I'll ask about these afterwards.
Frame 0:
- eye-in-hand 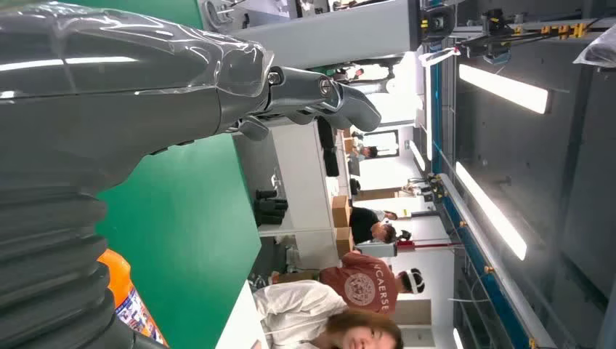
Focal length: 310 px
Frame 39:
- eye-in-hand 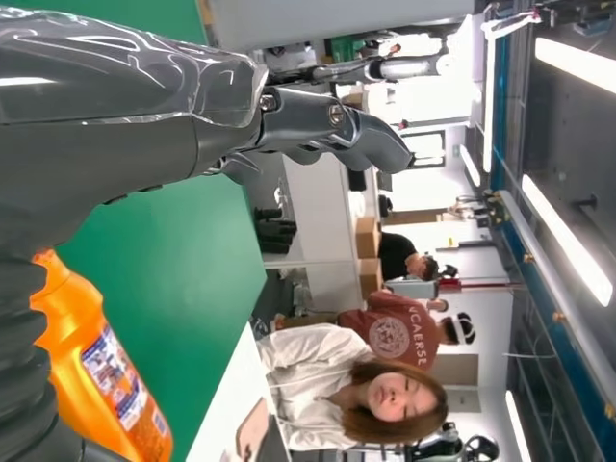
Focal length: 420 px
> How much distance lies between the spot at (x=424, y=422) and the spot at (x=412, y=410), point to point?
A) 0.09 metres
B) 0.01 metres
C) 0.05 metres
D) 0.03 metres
C
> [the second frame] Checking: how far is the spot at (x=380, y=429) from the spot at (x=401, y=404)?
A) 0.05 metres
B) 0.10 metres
B
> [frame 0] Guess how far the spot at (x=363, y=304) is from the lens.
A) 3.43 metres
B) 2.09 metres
B
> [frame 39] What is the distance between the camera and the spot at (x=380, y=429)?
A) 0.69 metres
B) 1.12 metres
B
